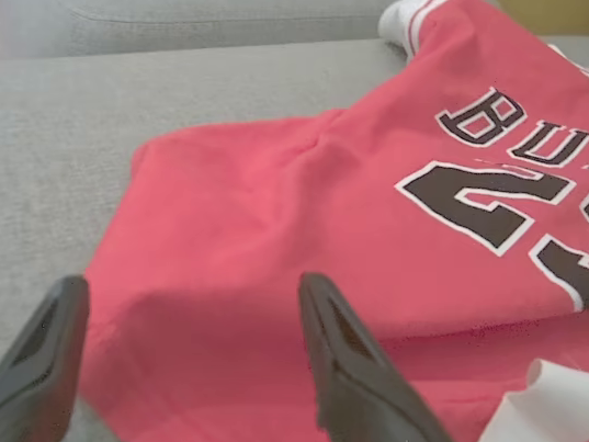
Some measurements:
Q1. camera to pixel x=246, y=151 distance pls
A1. 22.4 centimetres.

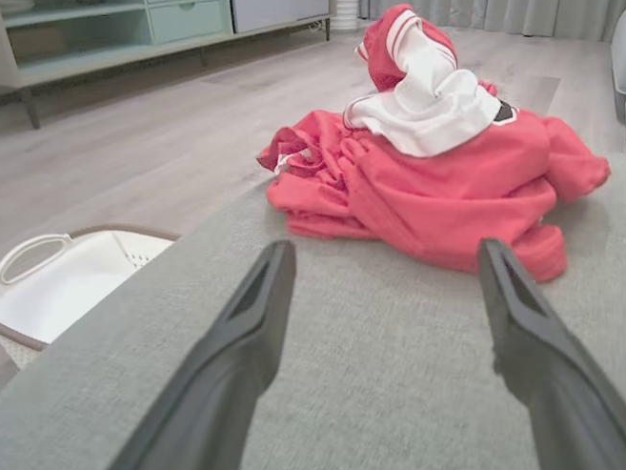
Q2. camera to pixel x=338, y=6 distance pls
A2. 313.8 centimetres.

